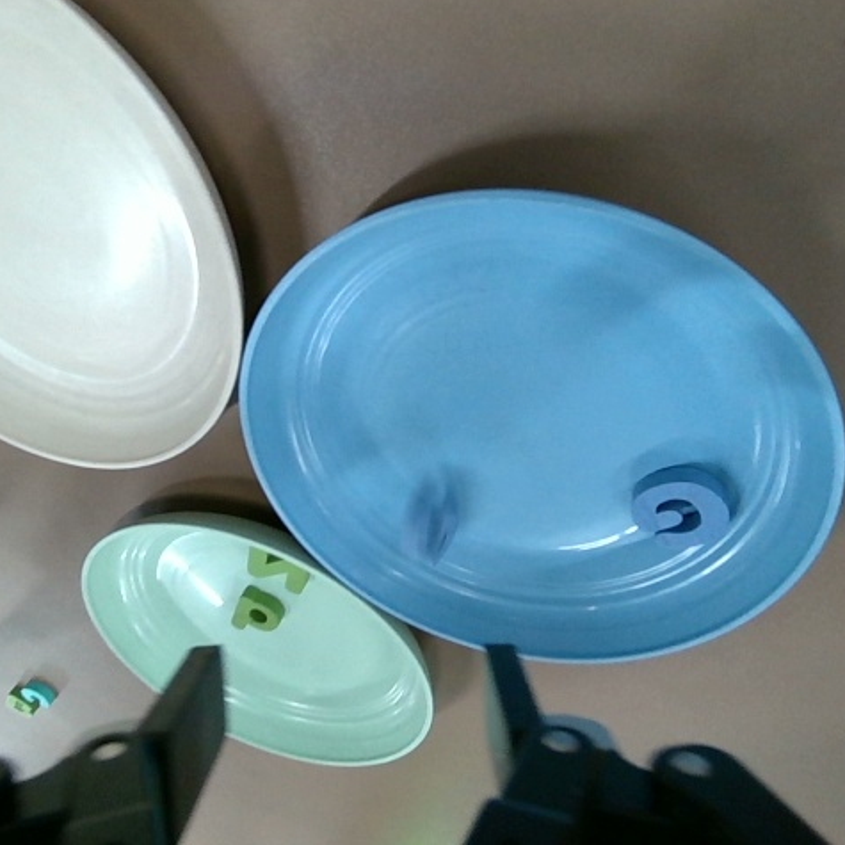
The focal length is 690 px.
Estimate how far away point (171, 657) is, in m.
0.41
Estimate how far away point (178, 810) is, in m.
0.12
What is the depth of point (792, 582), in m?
0.22
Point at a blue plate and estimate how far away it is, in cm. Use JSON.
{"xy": [475, 372], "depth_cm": 23.5}
